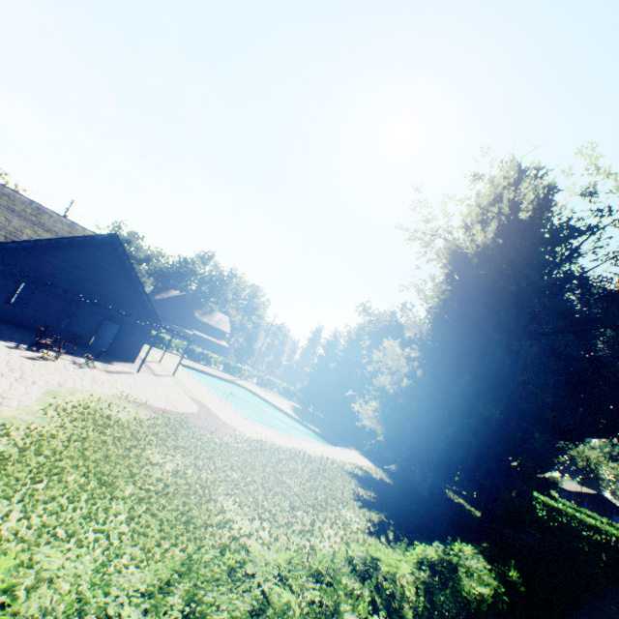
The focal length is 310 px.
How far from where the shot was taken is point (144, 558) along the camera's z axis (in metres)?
5.33

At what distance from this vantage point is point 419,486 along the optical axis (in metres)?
19.1

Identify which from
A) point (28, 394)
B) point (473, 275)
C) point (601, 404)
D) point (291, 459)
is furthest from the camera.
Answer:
point (601, 404)

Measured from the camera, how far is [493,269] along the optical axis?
54.2 ft

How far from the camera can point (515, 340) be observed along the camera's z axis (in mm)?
17250

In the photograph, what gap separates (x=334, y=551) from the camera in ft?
14.5

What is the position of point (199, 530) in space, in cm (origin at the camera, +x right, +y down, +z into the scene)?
(-242, 488, 684)

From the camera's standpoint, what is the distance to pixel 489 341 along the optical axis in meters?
18.2

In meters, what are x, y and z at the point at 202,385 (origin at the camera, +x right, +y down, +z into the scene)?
(-9.04, 6.42, 26.19)

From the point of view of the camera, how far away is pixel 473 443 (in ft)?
52.5

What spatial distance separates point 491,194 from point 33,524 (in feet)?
67.9

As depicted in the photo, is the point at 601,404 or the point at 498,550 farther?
the point at 601,404

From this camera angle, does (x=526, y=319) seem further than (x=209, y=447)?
Yes

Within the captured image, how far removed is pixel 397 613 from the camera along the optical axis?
449cm

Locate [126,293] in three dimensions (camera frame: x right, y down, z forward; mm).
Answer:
(-13093, -1140, 22109)

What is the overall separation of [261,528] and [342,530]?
3405 mm

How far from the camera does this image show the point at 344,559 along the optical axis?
15.2 ft

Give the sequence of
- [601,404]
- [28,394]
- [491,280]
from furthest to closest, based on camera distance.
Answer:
1. [601,404]
2. [491,280]
3. [28,394]

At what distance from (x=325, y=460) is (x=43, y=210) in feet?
86.1

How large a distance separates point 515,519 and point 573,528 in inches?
139

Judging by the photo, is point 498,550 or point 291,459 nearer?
point 498,550

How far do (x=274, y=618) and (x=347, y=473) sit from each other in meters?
15.8

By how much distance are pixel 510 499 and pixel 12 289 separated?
38.6 metres
